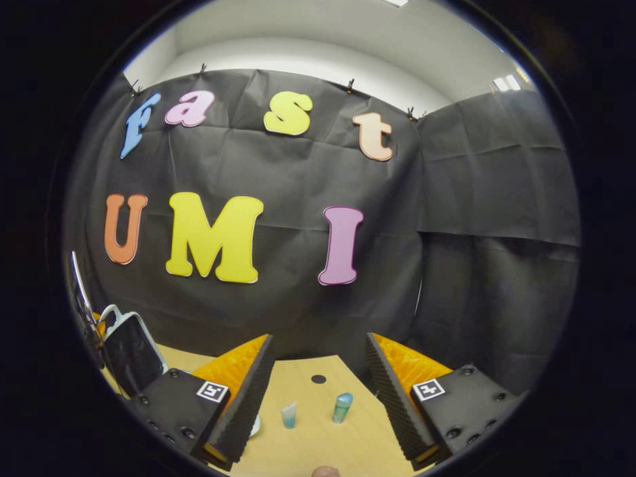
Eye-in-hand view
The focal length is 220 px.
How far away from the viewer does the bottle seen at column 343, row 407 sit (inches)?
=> The depth is 15in.
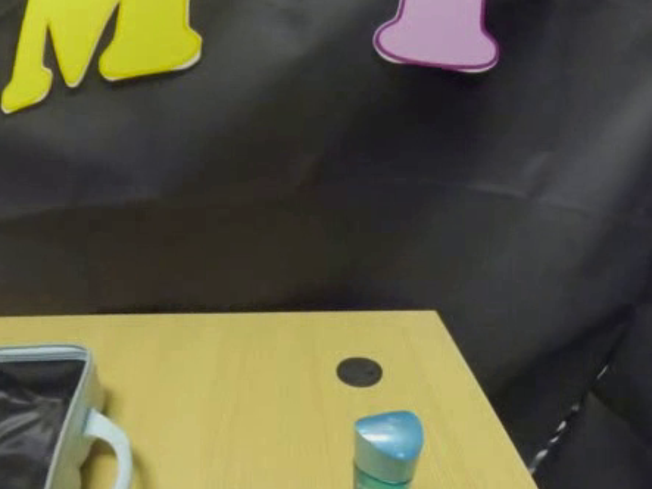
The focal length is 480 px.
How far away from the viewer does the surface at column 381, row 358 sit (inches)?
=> The depth is 24in.
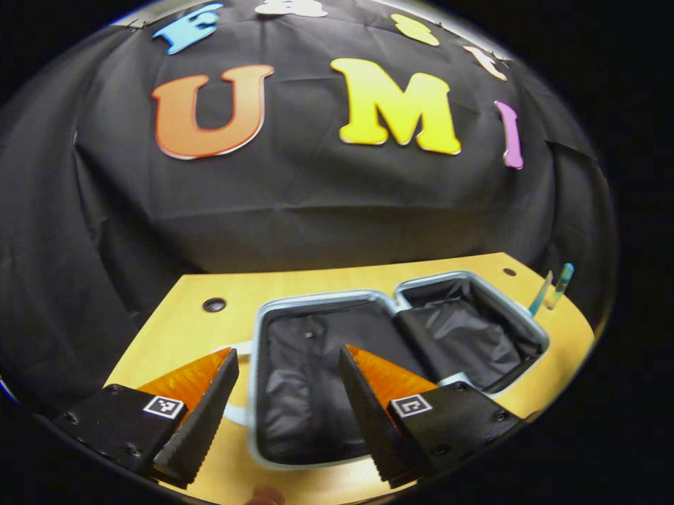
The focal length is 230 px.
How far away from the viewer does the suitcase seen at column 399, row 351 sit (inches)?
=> The depth is 10in.
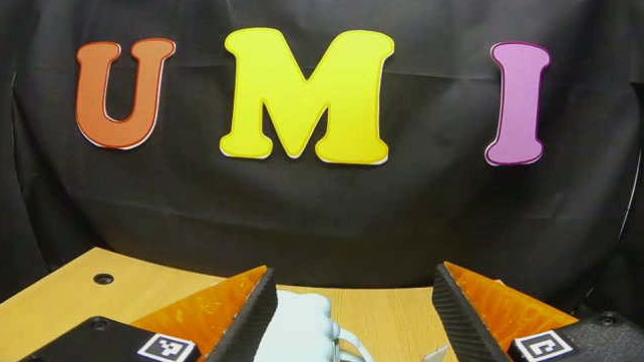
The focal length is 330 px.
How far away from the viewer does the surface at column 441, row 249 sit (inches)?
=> The depth is 25in.
